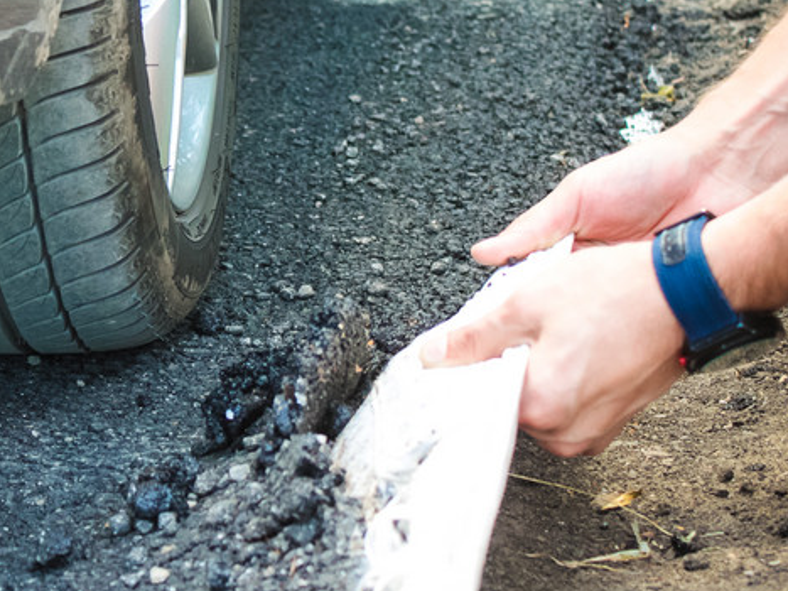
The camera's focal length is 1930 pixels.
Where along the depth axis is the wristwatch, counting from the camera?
93.7 cm
